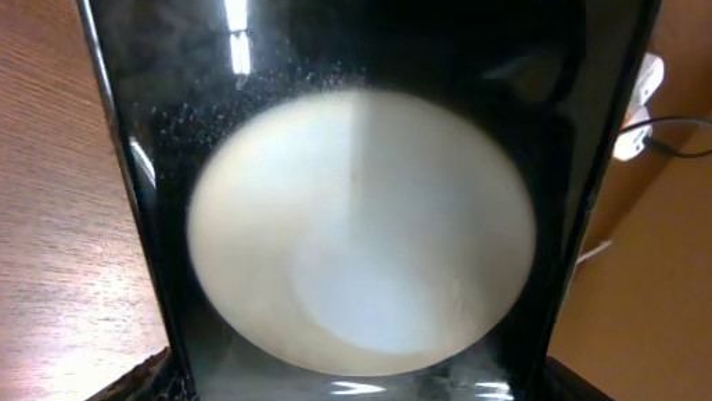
How far away from the viewer does the spot at pixel (612, 293) sit in millimetres? No need to be exact.
766
Is the spot at pixel (563, 383) at less than 50 mm from the camera?
no
How much distance lies between the black phone at (365, 247) and the spot at pixel (69, 43), point to point in millimetres? No need to be exact.
182
Estimate, in the real 3D scene, the distance from the spot at pixel (517, 90) to the spot at pixel (491, 182). I need it in millimetres. No need to be exact.
14
